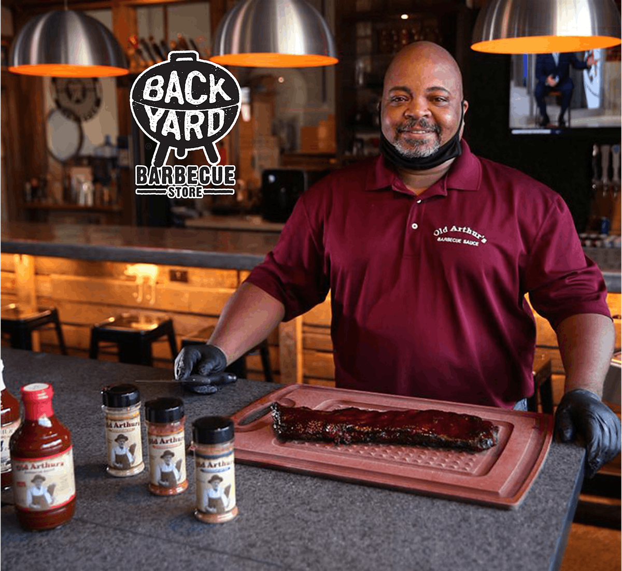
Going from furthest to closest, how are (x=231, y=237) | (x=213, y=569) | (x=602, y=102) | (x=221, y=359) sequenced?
(x=602, y=102) → (x=231, y=237) → (x=221, y=359) → (x=213, y=569)

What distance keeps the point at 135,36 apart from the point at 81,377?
558 cm

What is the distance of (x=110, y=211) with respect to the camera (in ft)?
24.1

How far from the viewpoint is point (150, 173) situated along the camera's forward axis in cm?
211

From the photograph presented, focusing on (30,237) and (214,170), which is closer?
(214,170)

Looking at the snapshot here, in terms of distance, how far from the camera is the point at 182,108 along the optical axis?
2.13m

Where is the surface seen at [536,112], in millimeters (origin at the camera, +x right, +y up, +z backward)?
(1559, 1200, -5289)

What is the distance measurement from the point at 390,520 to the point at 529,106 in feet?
15.1

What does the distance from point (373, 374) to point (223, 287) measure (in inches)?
73.4

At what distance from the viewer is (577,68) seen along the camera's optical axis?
517 cm

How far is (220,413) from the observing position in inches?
68.7

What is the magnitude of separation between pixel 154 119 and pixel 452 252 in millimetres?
903

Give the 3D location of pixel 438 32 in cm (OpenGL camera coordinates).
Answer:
(92, 183, -553)

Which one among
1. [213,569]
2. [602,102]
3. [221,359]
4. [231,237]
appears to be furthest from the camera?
[602,102]

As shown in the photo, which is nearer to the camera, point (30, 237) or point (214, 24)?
point (30, 237)

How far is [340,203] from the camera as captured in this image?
7.21 ft

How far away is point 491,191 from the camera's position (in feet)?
6.84

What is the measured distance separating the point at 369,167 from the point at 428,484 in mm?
1159

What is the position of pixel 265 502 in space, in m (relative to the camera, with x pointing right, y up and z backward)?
(-0.08, -0.37, -1.32)

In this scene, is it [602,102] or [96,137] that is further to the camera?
[96,137]

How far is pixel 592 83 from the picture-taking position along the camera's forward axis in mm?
5145

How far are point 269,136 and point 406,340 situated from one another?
525cm

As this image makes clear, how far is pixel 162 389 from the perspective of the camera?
1964 mm
